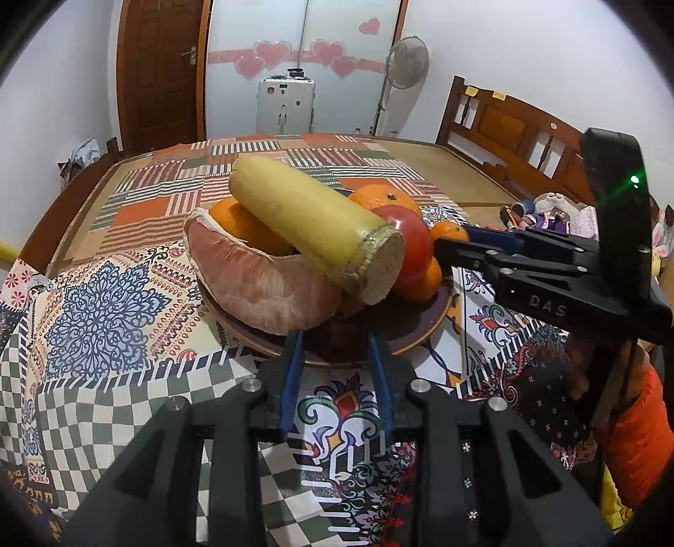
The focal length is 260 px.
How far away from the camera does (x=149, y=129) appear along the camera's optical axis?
171.0 cm

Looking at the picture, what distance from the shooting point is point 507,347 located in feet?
0.573

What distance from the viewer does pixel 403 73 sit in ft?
4.281

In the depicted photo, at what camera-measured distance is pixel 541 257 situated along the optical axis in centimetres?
15.2

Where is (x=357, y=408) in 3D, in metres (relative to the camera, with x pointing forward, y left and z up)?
(0.132, -0.011, -0.078)

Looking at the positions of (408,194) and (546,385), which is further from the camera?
(408,194)

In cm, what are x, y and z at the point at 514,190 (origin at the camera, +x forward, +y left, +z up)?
(108.7, -93.0, 42.6)

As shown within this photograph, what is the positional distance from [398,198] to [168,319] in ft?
0.628

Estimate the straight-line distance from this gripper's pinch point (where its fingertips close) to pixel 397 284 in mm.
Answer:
45

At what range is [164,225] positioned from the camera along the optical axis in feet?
1.697

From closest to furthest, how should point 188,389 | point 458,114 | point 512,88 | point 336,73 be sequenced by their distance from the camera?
point 188,389
point 512,88
point 458,114
point 336,73

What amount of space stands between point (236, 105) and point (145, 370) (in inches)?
79.71

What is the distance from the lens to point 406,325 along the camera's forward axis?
157 mm

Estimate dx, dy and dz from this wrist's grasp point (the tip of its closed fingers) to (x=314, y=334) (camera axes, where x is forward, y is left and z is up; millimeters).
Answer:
(15, 13, -1)

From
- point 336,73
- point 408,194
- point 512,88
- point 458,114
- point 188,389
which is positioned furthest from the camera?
point 336,73

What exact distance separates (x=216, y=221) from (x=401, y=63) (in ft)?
5.839

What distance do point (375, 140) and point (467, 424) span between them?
55.52 inches

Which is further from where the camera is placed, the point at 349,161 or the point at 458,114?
the point at 458,114

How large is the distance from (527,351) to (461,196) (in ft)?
2.817

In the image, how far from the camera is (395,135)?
1.962 metres

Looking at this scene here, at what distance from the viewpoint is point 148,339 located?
14.0 centimetres

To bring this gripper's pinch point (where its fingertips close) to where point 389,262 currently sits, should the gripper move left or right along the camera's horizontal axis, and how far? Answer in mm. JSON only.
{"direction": "right", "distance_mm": 22}

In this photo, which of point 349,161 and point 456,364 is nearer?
point 456,364

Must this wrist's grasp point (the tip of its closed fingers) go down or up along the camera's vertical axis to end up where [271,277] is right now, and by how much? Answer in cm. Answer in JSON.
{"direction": "up", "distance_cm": 3.2}

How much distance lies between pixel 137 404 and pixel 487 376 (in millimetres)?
233

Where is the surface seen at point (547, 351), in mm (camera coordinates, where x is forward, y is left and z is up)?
(173, -195, -74)

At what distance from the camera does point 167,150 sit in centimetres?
88.3
